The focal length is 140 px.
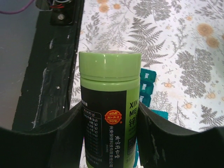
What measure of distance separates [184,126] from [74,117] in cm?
27.1

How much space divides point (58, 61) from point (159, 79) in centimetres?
26.1

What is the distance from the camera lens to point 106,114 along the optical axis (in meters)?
0.098

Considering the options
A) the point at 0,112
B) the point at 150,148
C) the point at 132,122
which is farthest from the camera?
the point at 0,112

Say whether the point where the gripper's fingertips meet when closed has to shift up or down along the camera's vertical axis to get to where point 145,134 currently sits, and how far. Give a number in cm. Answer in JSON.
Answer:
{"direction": "down", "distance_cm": 1.7}

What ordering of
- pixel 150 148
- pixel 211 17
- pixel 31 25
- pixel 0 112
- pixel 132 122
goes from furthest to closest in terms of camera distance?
1. pixel 31 25
2. pixel 211 17
3. pixel 0 112
4. pixel 132 122
5. pixel 150 148

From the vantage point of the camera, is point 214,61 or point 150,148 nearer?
point 150,148

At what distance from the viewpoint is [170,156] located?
61 millimetres

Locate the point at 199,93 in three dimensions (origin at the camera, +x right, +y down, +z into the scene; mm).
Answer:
(197, 18, 308)

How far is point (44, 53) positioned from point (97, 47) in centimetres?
14.3

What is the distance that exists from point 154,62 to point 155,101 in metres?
0.097

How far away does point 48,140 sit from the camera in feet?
0.191

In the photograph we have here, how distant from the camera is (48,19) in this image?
407 millimetres

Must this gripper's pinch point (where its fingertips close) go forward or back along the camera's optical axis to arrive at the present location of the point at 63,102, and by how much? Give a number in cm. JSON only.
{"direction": "forward", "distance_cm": 17.8}

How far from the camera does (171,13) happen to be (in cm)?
38.1

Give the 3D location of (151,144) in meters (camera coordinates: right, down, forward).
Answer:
(0.025, 0.037, 0.085)

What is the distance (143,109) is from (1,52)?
17.62 inches

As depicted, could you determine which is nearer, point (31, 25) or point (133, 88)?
point (133, 88)

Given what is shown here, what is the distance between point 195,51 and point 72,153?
1.202 ft

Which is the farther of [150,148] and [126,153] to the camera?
[126,153]

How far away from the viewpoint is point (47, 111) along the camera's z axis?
1.058 ft

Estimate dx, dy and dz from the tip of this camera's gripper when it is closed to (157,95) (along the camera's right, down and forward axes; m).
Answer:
(0.106, 0.003, 0.165)

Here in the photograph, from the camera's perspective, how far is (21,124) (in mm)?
314

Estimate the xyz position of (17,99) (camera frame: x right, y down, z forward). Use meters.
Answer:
(-0.234, 0.034, 0.336)

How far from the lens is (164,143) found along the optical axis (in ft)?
0.212

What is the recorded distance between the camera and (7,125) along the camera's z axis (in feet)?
1.042

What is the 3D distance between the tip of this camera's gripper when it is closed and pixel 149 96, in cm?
16.3
